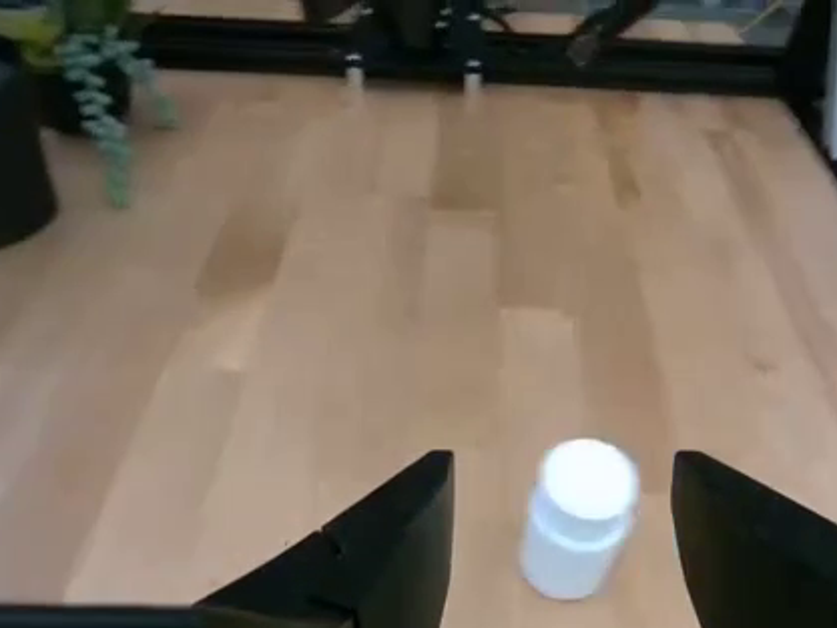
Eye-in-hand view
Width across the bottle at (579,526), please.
about 3.9 centimeters
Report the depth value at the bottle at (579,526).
about 23.5 centimeters
